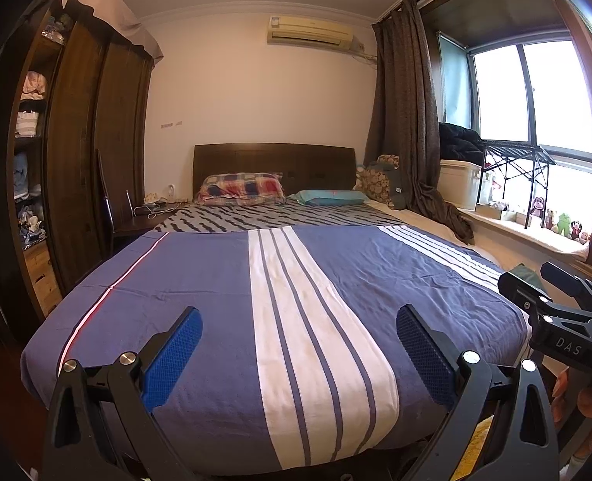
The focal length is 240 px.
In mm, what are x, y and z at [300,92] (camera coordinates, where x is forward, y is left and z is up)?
(1933, -35, 1384)

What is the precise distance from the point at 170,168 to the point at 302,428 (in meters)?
2.253

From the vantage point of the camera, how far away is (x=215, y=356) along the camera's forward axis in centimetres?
33.9

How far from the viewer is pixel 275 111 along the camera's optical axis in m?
1.955

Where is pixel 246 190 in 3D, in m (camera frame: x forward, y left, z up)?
(1.693, 0.364, 0.362)

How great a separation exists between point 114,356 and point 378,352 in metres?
0.454

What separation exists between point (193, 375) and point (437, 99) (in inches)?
89.76

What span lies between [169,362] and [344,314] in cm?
42.2

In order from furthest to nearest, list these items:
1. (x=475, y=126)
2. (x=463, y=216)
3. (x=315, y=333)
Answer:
1. (x=475, y=126)
2. (x=463, y=216)
3. (x=315, y=333)

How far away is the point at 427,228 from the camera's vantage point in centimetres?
124.2

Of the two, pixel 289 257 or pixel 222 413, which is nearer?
pixel 222 413

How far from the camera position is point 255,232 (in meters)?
1.049

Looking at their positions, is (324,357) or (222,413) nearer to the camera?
(222,413)

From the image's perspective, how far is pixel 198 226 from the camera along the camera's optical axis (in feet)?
3.812

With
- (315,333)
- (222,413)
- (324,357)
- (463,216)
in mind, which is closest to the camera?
(222,413)

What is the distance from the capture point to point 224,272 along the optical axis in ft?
2.123

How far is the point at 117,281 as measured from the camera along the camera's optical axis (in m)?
0.520

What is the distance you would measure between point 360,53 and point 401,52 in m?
0.606

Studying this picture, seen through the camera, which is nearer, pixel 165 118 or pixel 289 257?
pixel 289 257

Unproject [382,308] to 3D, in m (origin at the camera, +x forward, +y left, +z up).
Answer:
(0.471, -0.183, -0.145)

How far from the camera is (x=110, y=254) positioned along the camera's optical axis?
132.1cm

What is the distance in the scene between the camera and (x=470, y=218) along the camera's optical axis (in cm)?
113.8

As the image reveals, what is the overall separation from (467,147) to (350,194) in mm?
1022
